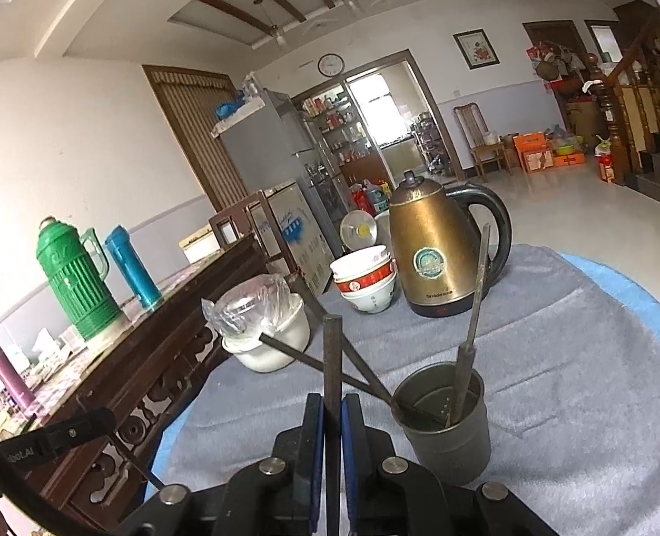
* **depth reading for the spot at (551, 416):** 0.252 m
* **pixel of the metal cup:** (447, 434)
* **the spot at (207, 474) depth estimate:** 0.381 m
